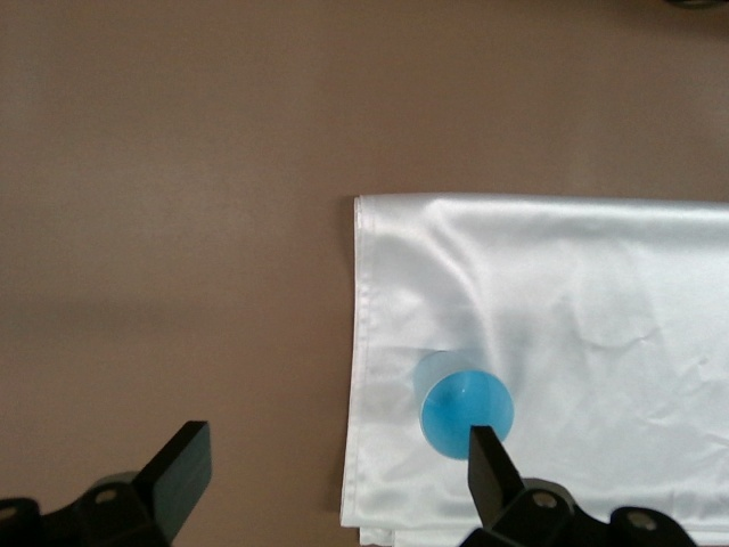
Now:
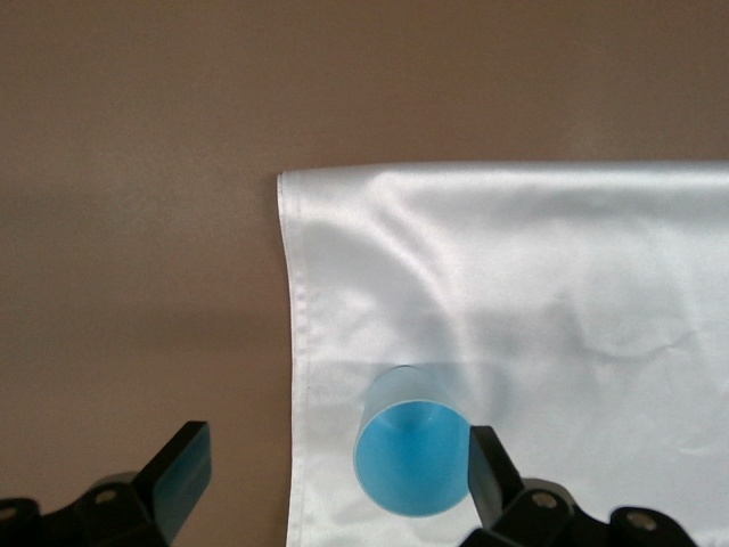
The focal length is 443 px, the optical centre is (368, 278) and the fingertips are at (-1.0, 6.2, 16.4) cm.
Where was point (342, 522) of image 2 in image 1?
[388, 480]
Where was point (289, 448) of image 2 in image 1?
[346, 418]
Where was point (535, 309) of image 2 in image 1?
[544, 308]
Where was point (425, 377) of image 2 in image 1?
[459, 360]
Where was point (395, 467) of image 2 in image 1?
[434, 434]
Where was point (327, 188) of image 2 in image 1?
[395, 210]
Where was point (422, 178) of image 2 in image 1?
[464, 205]
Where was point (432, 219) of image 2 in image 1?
[470, 236]
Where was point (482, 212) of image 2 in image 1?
[507, 232]
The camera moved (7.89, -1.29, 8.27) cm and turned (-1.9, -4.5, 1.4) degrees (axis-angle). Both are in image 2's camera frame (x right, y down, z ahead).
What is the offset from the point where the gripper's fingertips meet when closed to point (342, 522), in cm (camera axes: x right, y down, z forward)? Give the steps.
In image 1: (388, 480)
Lens distortion: small
Without the rotation = (388, 480) rotated by (1.9, 4.5, -1.4) degrees = (427, 463)
Parallax in x = 427 - 342 = 85 px
Pixels from centre = 427 - 368 = 59 px
Depth = (focal length · move right - pixels from centre · move ahead) / parallax = (443 · 7.89 - 59 · 8.27) / 85 = (3495.27 - 487.93) / 85 = 3007.34 / 85 = 35.4 cm
Right of the camera ≈ -2.1 cm
Down from the camera ≈ 19.7 cm
From the fingertips = (right, down, depth) - fingertips = (-2.1, 19.7, 35.4) - (-1.0, 6.2, 16.4) = (-1.1, 13.5, 19.0) cm
If I closed now, would that point be between the fingertips? no
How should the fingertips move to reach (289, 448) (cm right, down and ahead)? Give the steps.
In image 1: (346, 418)
Lens distortion: small
Without the rotation = (346, 418) rotated by (1.9, 4.5, -1.4) degrees = (384, 402)
Parallax in x = 384 - 289 = 95 px
Pixels from centre = 384 - 368 = 16 px
Depth = (focal length · move right - pixels from centre · move ahead) / parallax = (443 · 7.89 - 16 · 8.27) / 95 = (3495.27 - 132.32) / 95 = 3362.95 / 95 = 35.4 cm
Right of the camera = (x - centre x) · depth / focal length = (289 - 368) · 35.4 / 443 = -6.3 cm
Down from the camera = (y - centre y) · depth / focal length = (448 - 278) · 35.4 / 443 = 13.6 cm
From the fingertips = (right, down, depth) - fingertips = (-6.3, 13.6, 35.4) - (-1.0, 6.2, 16.4) = (-5.3, 7.4, 19.0) cm
If I closed now, would that point be between the fingertips? no
